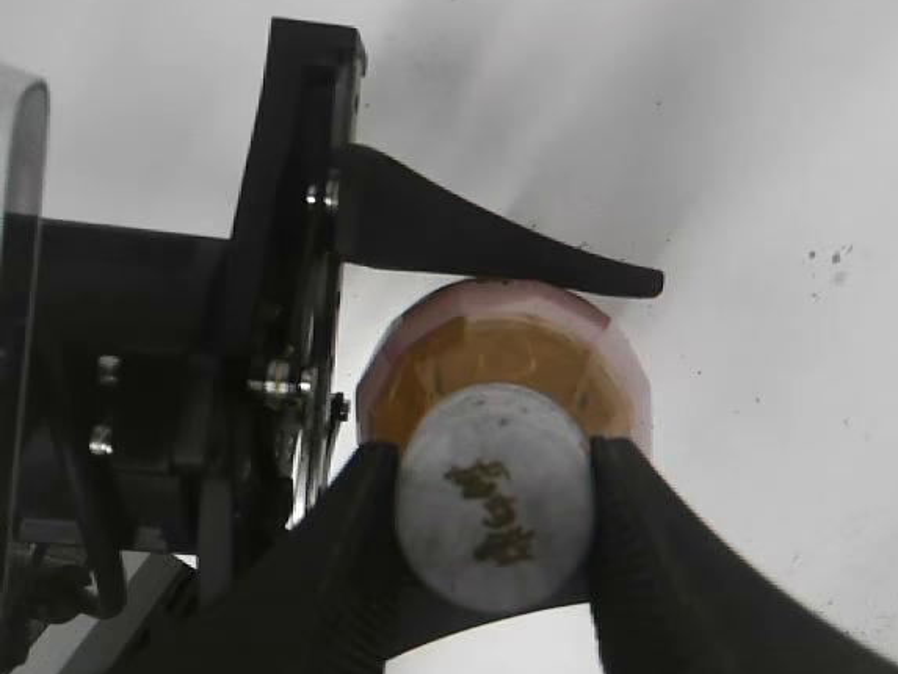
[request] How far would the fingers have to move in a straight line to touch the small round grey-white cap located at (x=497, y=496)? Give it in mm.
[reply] 16 millimetres
